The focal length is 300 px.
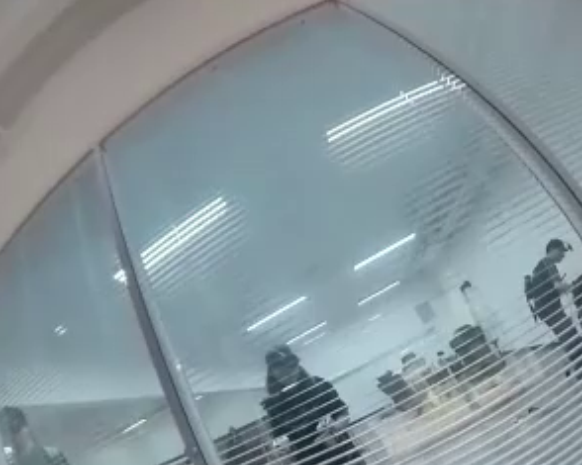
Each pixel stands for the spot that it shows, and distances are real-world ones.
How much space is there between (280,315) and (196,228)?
1.084 feet

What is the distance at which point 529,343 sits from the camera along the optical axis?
0.490 meters

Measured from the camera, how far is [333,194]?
72.9 centimetres

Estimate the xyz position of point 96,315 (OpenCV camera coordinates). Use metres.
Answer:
(-0.566, 0.207, 0.745)

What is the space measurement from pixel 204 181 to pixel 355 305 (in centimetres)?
52.8

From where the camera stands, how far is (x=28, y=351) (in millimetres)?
771

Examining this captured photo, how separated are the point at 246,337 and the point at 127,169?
2.341 feet

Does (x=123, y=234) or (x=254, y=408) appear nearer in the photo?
(x=254, y=408)

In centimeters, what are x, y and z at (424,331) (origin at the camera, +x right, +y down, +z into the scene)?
(27.3, 18.4, 55.5)

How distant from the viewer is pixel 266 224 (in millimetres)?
739

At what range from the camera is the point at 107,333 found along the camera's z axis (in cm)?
70.8

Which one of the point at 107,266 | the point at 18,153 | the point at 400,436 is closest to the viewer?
the point at 400,436

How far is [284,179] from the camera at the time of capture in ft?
2.559

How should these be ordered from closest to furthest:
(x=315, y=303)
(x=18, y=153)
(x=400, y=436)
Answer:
1. (x=400, y=436)
2. (x=315, y=303)
3. (x=18, y=153)

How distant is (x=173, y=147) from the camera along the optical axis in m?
0.935

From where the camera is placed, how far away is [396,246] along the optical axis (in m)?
0.643

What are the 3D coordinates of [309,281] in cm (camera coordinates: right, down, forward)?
(4.2, 10.6, 65.4)

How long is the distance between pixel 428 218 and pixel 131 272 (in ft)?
2.496

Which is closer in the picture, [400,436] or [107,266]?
[400,436]

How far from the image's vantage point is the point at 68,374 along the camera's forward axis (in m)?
0.686

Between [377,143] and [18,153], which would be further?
[18,153]

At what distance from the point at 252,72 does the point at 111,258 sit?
724 millimetres

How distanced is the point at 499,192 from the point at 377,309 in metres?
0.390
